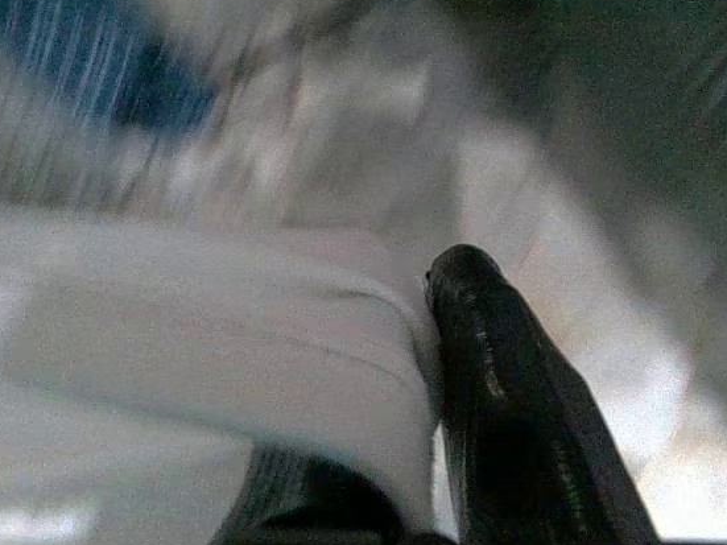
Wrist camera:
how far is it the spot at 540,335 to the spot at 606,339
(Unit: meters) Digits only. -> 0.738
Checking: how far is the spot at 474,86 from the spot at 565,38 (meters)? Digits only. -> 0.188
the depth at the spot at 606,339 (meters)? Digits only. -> 0.733
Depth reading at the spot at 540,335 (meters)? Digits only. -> 0.070
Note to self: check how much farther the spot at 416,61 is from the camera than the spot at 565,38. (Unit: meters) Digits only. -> 0.209
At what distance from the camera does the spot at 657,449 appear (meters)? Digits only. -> 0.670
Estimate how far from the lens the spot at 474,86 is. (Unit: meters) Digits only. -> 0.894
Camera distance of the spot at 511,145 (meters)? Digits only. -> 0.845
